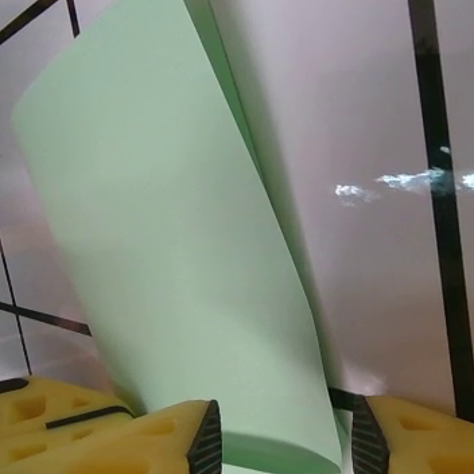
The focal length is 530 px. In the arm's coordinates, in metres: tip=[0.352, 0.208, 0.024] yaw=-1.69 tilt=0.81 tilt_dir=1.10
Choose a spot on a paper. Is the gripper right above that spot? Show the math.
Paper: pixel (168, 237)
Going straight down, the gripper lands at: (335, 396)
Gap right in the image ≈ -0.047 m
Gap up in the image ≈ 0.026 m
Image right, in the arm's axes = (cos(yaw), sin(yaw)) = (cos(-1.69), sin(-1.69)) = (-0.119, -0.993)
Image up, in the arm's axes = (-sin(yaw), cos(yaw)) = (0.993, -0.119)
Move = gap right * image right + gap up * image up = -0.047 * (-0.119, -0.993) + 0.026 * (0.993, -0.119) = (0.031, 0.044) m
New position = tip + move = (0.352, 0.208) + (0.031, 0.044) = (0.383, 0.252) m
Distance to move = sqrt(0.031^2 + 0.044^2) = 0.054 m
Lined up (within 0.02 m)? 0.054 >= 0.02, so no
